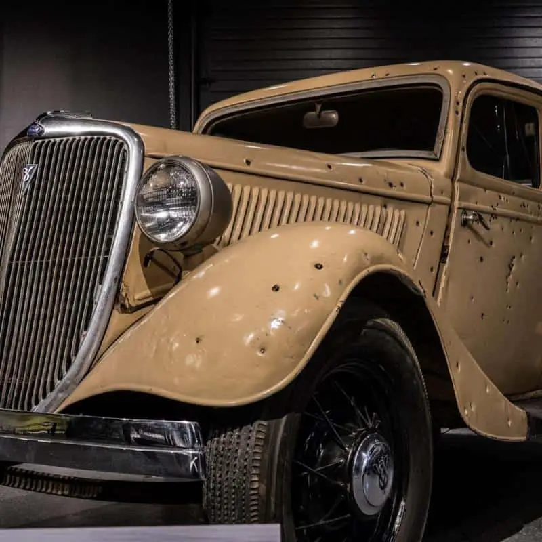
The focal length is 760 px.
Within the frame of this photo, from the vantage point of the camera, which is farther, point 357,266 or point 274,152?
point 274,152

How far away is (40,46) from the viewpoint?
22.2ft

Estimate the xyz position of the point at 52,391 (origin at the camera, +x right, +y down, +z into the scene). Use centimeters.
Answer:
(-55, 30, 191)

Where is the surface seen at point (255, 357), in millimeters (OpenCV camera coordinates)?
(-32, 184, 1610)

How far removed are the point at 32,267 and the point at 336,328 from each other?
2.93ft

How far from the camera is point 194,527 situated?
123 cm

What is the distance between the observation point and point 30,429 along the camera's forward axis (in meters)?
1.80

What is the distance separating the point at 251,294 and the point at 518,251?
178 cm

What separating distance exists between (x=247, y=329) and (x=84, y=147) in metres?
0.81

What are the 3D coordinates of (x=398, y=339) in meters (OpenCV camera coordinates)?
(0.33, 0.18, 1.99)

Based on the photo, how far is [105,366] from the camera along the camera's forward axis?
1796 millimetres

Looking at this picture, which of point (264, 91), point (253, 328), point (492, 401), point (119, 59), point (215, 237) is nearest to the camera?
point (253, 328)

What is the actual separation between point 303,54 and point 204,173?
536 centimetres

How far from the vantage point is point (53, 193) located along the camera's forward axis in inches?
84.0

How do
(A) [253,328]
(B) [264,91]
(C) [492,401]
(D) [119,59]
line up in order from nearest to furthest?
1. (A) [253,328]
2. (C) [492,401]
3. (B) [264,91]
4. (D) [119,59]

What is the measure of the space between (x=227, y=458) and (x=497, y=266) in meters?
1.78

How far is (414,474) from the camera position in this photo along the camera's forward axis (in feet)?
6.83

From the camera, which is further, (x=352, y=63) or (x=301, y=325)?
(x=352, y=63)

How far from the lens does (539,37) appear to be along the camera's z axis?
22.1 feet

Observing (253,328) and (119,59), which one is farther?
(119,59)

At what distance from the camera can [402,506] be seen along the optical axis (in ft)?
6.77

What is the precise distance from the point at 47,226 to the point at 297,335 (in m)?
0.87

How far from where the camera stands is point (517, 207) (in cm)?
313
